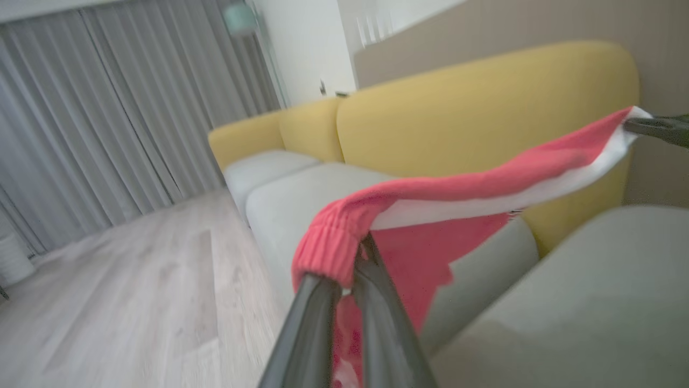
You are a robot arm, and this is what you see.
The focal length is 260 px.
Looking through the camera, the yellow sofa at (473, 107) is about 27.2 in away.
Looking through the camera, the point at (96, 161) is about 101.7 in away.
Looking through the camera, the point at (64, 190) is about 98.6 in away.
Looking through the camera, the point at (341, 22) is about 60.4 in away.
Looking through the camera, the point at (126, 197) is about 109.2 in away.
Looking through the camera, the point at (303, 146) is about 78.5 in away.
